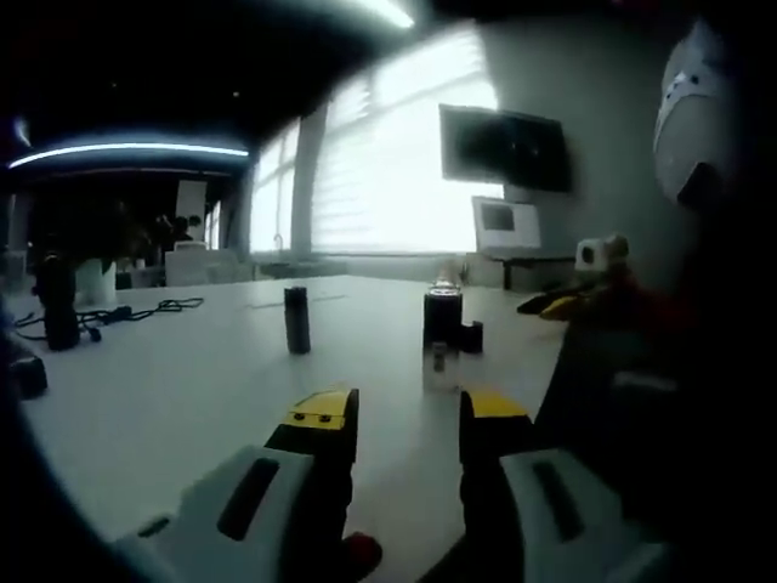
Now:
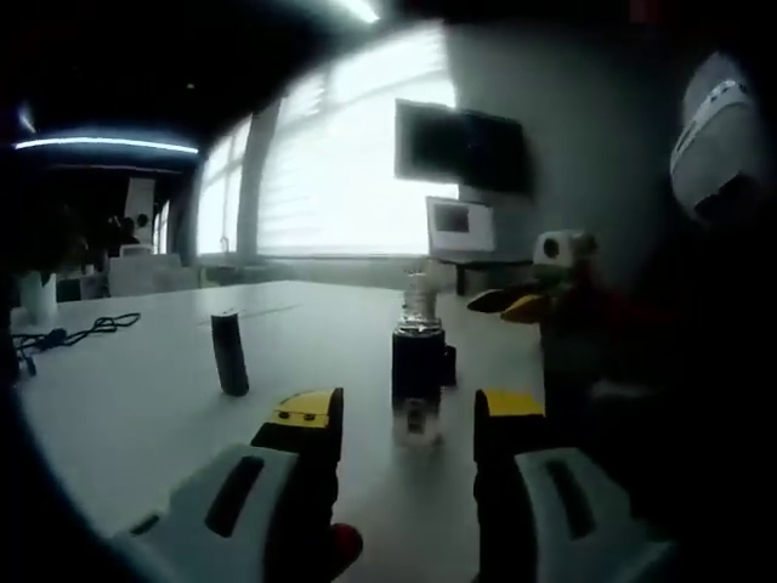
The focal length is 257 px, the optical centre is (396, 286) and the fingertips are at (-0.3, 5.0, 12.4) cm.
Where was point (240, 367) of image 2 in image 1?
[306, 331]
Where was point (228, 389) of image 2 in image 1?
[295, 348]
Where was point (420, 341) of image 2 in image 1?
[443, 305]
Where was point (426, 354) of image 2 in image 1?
[450, 317]
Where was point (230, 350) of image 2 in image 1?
[298, 316]
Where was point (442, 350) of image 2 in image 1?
[461, 316]
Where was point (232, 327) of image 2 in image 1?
[301, 297]
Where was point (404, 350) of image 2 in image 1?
[434, 314]
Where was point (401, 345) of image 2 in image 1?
[431, 314]
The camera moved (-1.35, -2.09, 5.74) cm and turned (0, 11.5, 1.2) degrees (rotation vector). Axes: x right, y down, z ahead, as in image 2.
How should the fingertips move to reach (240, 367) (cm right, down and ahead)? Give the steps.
Match in image 1: (306, 331)
Lens distortion: too large to triangulate
Depth by eye ≈ 22.2 cm
Right of the camera ≈ -16.1 cm
Down from the camera ≈ 8.4 cm
Offset = (right, down, depth) − fingertips = (-16.1, 8.4, 22.2) − (-0.3, 5.0, 12.4) = (-15.8, 3.4, 9.8) cm
Is that point where the fingertips would close? no
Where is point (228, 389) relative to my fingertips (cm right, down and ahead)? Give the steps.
Match in image 1: (295, 348)
Lens distortion: too large to triangulate
Depth by eye ≈ 21.8 cm
Right of the camera ≈ -18.1 cm
Down from the camera ≈ 11.1 cm
Offset = (right, down, depth) − fingertips = (-18.1, 11.1, 21.8) − (-0.3, 5.0, 12.4) = (-17.8, 6.1, 9.4) cm
Is that point where the fingertips would close? no
